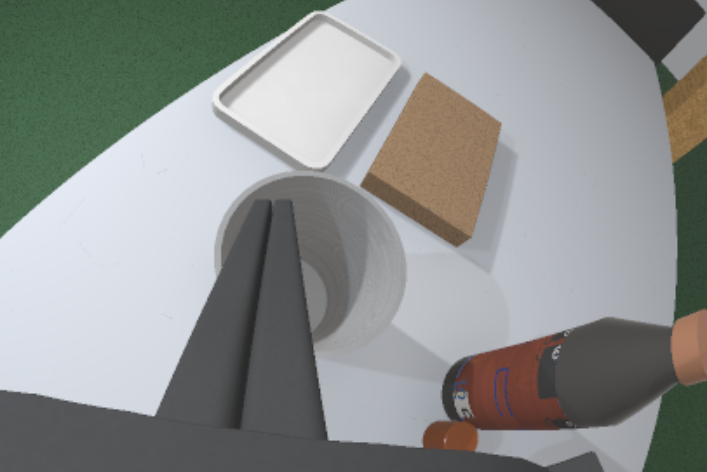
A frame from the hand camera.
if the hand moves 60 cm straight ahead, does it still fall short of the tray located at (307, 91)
no
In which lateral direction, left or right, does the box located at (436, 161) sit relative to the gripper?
right
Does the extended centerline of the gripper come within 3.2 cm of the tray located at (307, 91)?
yes
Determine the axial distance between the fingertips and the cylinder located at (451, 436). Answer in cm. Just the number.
0.9
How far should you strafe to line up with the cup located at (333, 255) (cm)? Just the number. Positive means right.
2.4
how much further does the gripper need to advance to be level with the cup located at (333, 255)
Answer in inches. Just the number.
3.7
